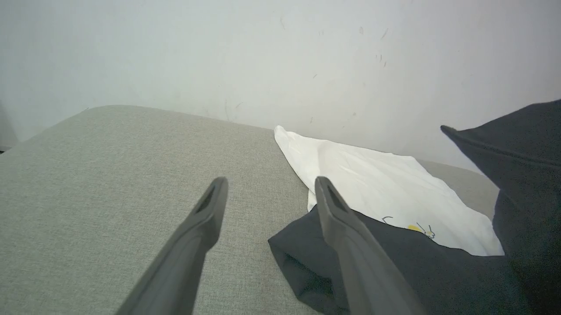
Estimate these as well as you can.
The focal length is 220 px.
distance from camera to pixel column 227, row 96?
25.3 inches or so.
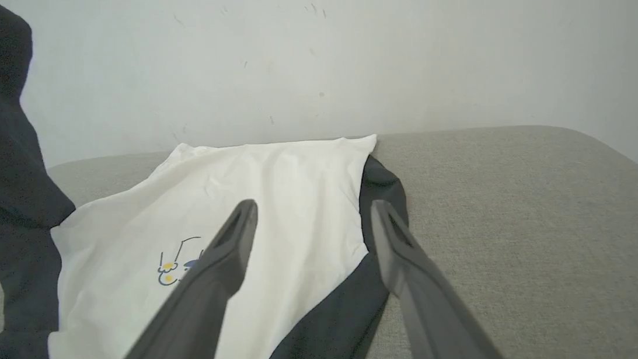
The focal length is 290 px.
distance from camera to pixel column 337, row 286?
8.9 inches or so.
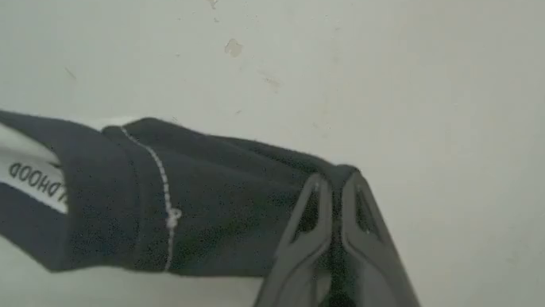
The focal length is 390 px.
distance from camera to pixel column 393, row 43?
14.8 inches or so.
